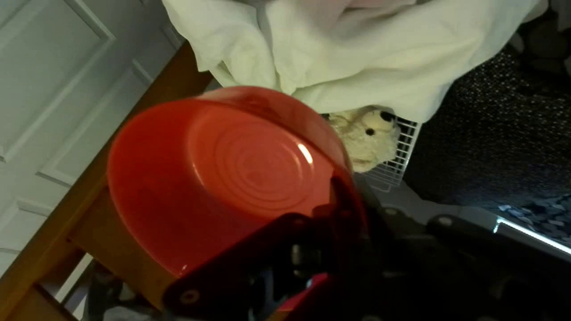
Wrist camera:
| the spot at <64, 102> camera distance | 1210 millimeters |
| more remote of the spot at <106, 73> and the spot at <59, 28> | the spot at <106, 73> |
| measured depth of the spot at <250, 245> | 104 millimeters |
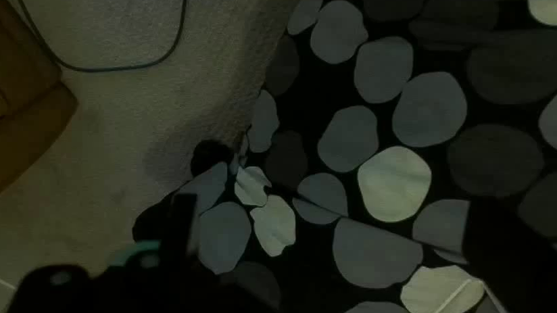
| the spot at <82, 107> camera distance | 1201 millimeters |
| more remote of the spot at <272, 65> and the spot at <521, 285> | the spot at <272, 65> |
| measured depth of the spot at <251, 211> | 719 millimeters |
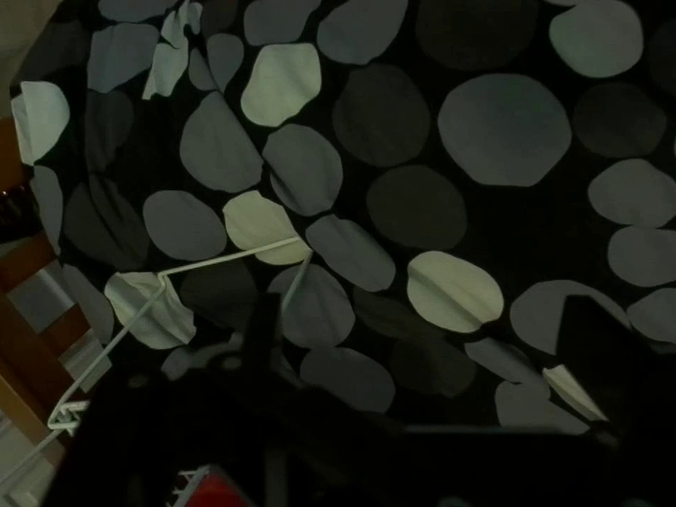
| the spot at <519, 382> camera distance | 466 millimeters |
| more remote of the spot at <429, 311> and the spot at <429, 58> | the spot at <429, 311> |
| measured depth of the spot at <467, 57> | 365 millimeters |
